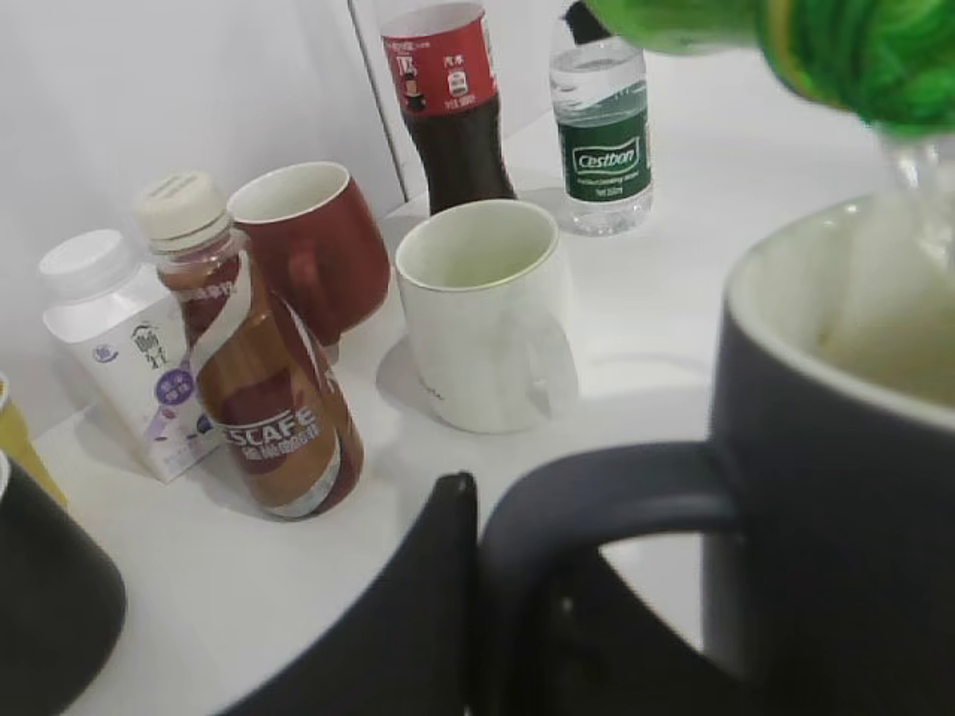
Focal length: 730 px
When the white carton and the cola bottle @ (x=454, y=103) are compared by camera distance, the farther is the cola bottle.
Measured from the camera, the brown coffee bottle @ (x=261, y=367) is 29.9 cm away.
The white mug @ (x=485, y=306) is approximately 7.8 cm in width.
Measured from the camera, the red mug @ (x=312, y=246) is 43.0 cm away.
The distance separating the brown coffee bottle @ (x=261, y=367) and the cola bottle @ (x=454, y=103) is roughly 20.8 cm.
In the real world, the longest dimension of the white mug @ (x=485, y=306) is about 11.8 cm.
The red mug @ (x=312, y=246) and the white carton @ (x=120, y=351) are 12.5 cm apart.
